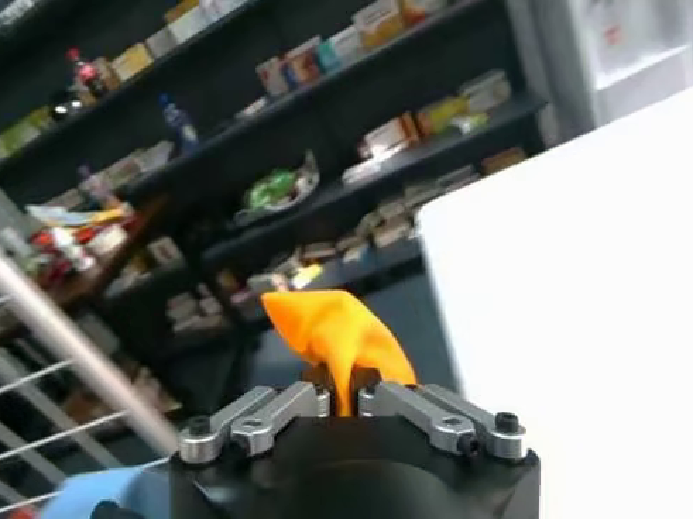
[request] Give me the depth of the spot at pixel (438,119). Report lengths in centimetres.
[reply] 174 centimetres.
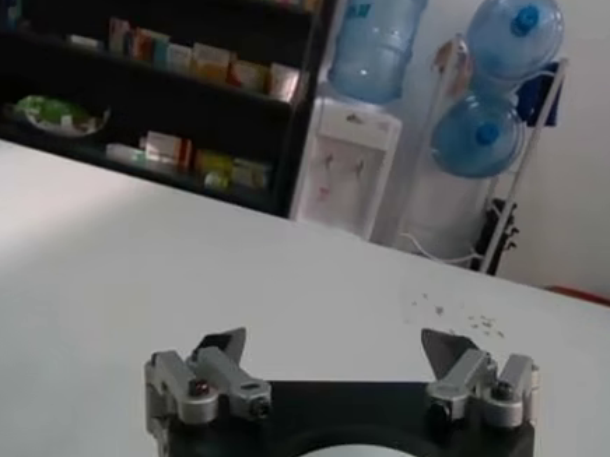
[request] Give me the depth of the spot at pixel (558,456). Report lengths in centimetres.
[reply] 34 centimetres.
